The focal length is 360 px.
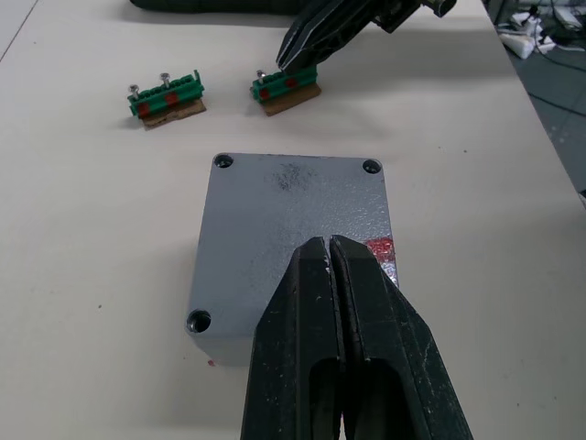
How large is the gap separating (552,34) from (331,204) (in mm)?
1632

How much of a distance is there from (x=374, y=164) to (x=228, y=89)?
0.488 feet

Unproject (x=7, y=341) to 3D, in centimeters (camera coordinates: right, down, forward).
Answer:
(-13.2, 5.6, 16.5)

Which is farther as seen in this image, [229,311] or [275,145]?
[275,145]

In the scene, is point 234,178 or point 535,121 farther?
point 535,121

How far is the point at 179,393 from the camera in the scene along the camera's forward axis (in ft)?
0.503

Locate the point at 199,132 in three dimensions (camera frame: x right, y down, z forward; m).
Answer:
(-0.062, -0.057, 0.235)

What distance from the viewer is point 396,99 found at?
0.833 ft

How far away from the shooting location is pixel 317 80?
10.19 inches

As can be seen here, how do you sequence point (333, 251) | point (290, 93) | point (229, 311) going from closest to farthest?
1. point (333, 251)
2. point (229, 311)
3. point (290, 93)

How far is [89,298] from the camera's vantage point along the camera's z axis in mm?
176

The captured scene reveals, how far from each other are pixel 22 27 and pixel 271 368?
1.206 ft

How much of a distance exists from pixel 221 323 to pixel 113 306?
0.291ft

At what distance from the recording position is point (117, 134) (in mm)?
234

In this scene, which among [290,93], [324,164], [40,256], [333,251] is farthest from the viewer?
[290,93]

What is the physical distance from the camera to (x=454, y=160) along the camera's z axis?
0.751 feet

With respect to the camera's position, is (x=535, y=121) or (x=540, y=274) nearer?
(x=540, y=274)

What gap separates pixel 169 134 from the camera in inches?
9.22

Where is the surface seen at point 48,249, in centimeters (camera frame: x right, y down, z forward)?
(-13.0, 1.6, 18.8)

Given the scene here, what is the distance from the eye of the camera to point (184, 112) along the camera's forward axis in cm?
23.8

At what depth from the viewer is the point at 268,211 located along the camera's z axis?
0.135m

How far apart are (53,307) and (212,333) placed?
0.361 feet

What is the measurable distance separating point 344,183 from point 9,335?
168mm
